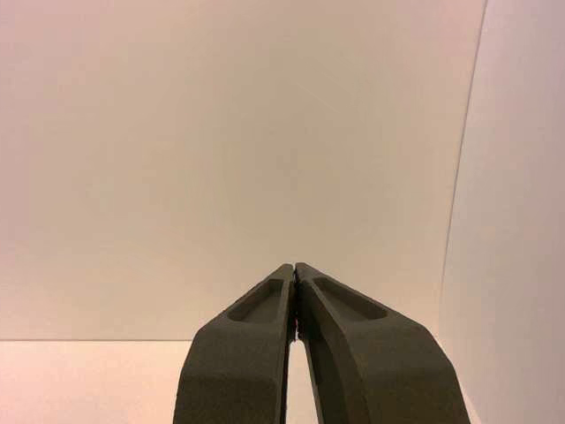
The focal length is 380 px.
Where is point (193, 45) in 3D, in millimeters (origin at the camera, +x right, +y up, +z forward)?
(-62, 116, 260)

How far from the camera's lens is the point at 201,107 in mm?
277

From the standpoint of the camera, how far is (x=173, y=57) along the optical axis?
0.263 meters

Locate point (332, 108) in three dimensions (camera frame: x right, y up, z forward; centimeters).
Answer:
(3.7, 7.7, 28.0)

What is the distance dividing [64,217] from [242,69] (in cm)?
19.5

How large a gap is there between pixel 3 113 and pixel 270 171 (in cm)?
20.6

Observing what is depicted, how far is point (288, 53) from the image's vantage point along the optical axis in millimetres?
264

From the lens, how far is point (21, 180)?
29.8 centimetres

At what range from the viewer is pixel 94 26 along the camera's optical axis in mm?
253

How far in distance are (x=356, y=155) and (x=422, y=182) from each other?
5.9cm

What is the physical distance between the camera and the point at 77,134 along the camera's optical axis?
28.4 cm

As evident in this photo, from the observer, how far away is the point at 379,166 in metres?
0.298

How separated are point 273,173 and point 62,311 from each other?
0.804 feet

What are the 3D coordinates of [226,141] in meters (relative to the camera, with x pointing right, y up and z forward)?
(-0.043, 0.054, 0.288)

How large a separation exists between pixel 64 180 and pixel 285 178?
179mm

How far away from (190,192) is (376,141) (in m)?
0.153

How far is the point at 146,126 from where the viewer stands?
0.282m

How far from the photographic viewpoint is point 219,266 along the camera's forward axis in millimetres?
332
